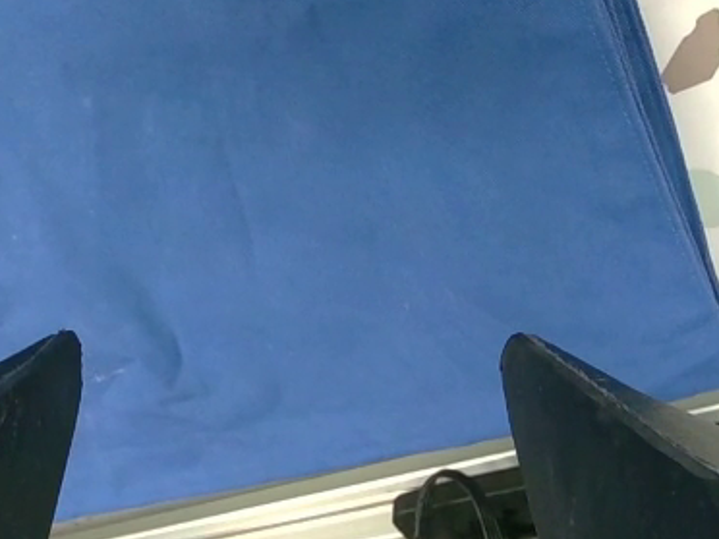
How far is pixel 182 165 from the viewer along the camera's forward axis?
221 mm

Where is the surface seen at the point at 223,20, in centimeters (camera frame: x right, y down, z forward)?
(-3.5, -6.4, 19.1)

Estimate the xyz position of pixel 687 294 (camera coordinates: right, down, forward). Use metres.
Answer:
(0.090, 0.007, 0.216)

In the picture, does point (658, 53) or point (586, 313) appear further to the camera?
point (586, 313)

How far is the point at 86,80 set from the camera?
20.4 cm

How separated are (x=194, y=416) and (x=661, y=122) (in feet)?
0.649

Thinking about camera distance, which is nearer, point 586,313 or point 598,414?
point 598,414

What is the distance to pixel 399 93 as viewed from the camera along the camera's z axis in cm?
19.9

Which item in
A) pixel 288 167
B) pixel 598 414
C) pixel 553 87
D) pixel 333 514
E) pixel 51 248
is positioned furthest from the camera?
pixel 333 514

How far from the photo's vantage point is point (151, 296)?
0.257 m

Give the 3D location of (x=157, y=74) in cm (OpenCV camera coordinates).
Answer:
(-5.5, -5.3, 20.2)

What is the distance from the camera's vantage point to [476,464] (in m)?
0.315

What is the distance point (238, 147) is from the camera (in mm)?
216

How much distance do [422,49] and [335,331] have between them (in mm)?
107

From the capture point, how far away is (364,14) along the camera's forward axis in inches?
7.33

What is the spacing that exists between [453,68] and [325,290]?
0.291 feet

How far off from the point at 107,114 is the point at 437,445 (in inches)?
6.54

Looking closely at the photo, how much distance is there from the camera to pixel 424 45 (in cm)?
18.9

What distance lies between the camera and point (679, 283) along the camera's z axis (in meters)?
0.215

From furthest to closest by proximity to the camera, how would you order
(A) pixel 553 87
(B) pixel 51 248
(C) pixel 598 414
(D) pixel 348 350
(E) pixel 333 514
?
(E) pixel 333 514, (D) pixel 348 350, (B) pixel 51 248, (A) pixel 553 87, (C) pixel 598 414

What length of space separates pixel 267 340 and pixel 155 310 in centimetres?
4.1

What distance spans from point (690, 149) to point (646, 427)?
5.50 inches

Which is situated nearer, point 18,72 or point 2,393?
point 2,393
